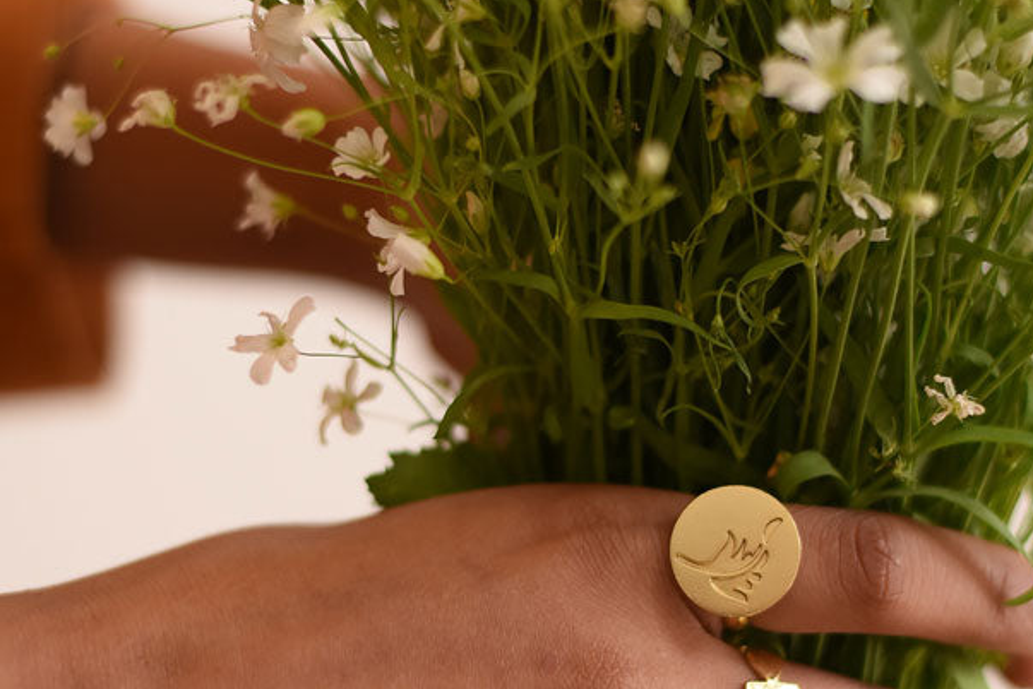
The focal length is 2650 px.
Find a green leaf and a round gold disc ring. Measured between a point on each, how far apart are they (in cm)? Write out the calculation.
Green leaf: at (1021, 443), depth ~ 44.2 cm
Round gold disc ring: at (734, 551), depth ~ 45.0 cm
Difference in the image plane ~ 5.1 cm
Depth difference = 45.0 - 44.2 = 0.8 cm
Distance = sqrt(difference in the image plane**2 + depth difference**2) = sqrt(5.1**2 + 0.8**2) = 5.2 cm
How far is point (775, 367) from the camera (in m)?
0.445
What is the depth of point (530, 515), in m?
0.466
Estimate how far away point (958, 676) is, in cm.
47.9
